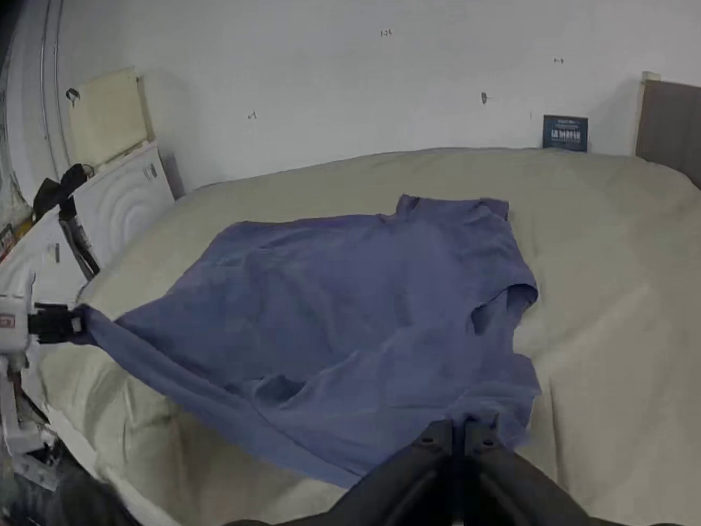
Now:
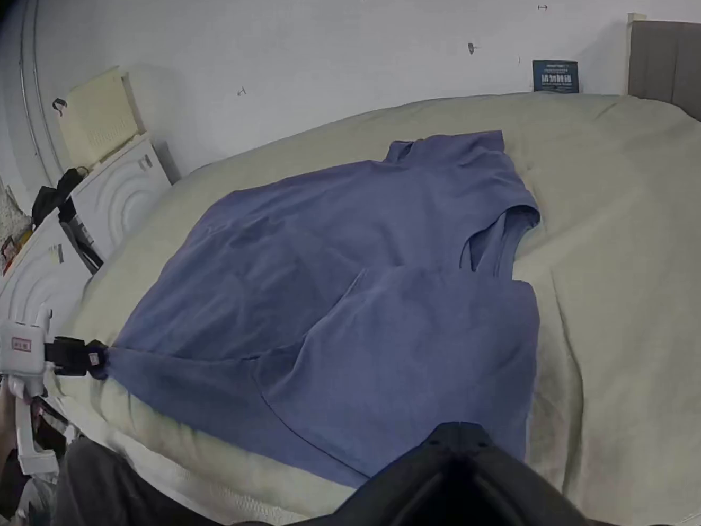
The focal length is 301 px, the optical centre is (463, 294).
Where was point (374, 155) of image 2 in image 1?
[384, 209]
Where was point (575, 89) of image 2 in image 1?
[583, 147]
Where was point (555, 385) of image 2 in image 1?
hidden
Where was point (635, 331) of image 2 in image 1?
[626, 439]
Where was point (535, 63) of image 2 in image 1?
[546, 118]
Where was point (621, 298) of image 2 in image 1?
[616, 405]
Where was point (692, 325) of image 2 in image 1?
[680, 431]
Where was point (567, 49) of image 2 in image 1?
[579, 105]
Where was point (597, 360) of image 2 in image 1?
[588, 468]
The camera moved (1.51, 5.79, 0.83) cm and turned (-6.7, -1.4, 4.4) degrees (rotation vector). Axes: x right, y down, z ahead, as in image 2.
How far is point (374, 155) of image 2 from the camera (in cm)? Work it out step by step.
Same point in image 1: (384, 209)
Lens distortion: too large to triangulate
Estimated depth ≈ 53.0 cm
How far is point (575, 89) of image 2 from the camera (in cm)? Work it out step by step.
Same point in image 1: (583, 147)
Lens distortion: too large to triangulate
Estimated depth ≈ 93.5 cm
